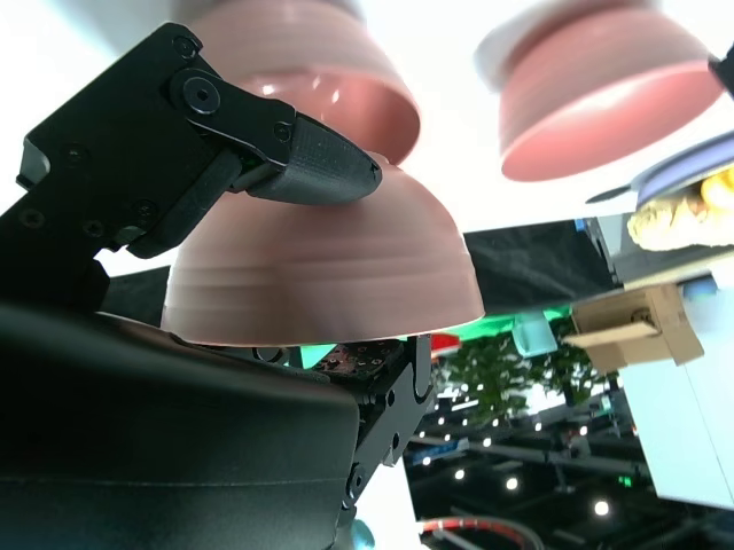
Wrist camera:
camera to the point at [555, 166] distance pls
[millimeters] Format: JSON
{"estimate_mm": 313}

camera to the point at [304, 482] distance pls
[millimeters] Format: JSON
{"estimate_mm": 77}

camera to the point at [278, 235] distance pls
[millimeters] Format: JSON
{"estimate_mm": 117}

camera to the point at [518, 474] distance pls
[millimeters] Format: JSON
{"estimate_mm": 5133}

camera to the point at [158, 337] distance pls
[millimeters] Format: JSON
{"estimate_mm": 65}

